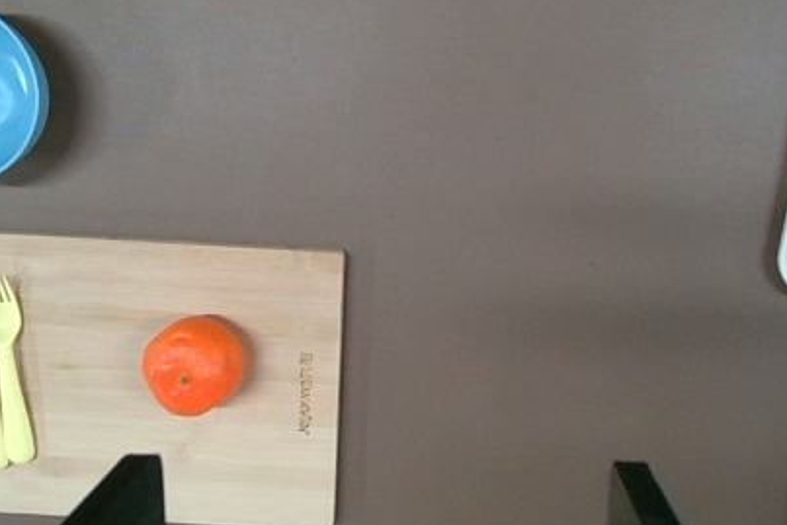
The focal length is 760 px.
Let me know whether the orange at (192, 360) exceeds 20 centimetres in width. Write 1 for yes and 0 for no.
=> 0
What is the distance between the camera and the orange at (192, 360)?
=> Roughly 558 millimetres from the viewpoint.
